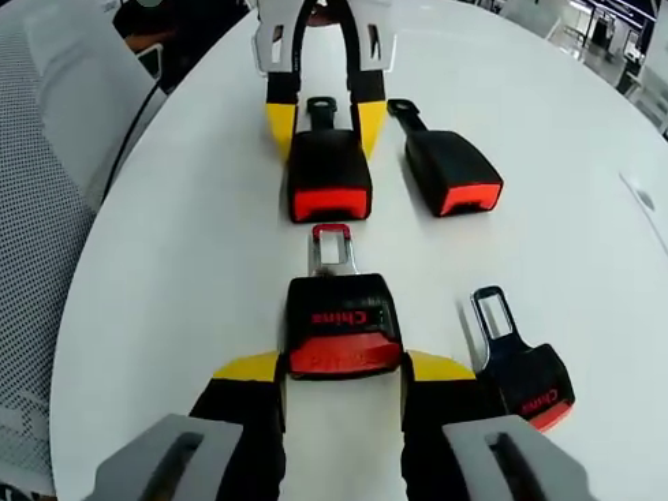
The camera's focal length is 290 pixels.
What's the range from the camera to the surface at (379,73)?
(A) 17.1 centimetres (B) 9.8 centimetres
(A) 17.1 centimetres
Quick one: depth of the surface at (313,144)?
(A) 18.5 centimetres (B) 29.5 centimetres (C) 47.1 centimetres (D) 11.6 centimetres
(A) 18.5 centimetres
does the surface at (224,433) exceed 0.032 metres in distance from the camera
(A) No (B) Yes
(B) Yes
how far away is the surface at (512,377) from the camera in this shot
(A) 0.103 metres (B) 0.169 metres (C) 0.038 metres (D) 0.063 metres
(A) 0.103 metres
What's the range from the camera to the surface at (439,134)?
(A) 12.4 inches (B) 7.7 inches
(B) 7.7 inches
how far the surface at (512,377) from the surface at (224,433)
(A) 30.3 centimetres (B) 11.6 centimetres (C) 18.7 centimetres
(B) 11.6 centimetres
